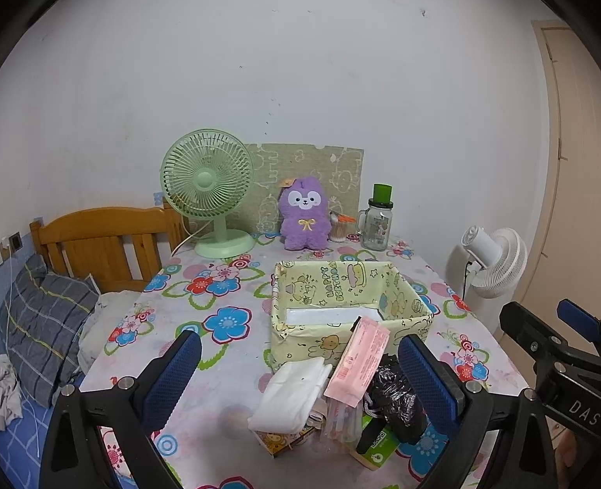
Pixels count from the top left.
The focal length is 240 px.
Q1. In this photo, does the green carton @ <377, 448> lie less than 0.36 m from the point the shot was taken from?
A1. Yes

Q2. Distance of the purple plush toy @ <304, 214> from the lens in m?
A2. Around 0.641 m

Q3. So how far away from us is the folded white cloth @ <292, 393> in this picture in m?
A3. Around 0.185 m

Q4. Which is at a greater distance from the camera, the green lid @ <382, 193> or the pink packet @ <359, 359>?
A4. The green lid

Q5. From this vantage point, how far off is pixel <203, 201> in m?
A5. Around 0.497 m

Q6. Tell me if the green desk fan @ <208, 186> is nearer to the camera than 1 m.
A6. Yes

